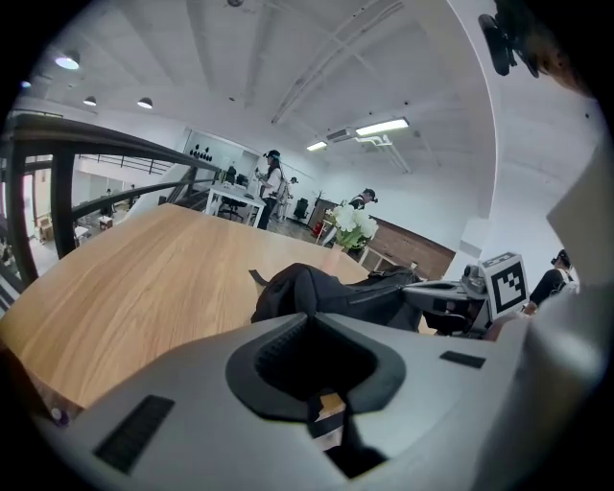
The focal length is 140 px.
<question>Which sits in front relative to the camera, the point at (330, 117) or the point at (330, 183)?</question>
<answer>The point at (330, 117).</answer>
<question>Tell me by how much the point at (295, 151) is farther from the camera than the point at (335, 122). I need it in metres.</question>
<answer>1.86 m.</answer>
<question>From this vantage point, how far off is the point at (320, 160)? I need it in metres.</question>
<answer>5.52 m.</answer>
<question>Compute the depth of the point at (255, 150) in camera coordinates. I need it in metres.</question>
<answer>4.67 m.</answer>
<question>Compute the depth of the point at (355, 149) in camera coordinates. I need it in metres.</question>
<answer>3.70 m.</answer>
